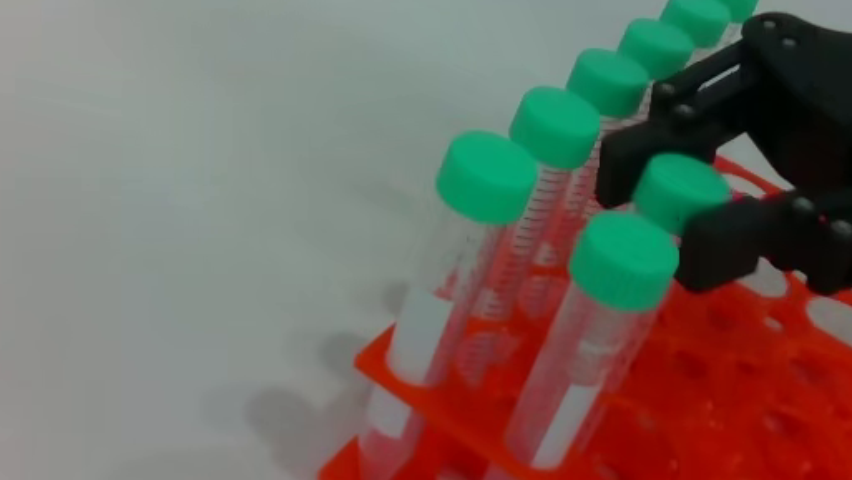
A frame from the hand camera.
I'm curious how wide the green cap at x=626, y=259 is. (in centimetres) 2.0 cm
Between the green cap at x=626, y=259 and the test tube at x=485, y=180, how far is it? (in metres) I get 0.033 m.
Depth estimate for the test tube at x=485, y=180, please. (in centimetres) Close to 21.0 cm.
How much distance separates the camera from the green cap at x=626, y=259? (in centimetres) It's about 20.2 cm away.
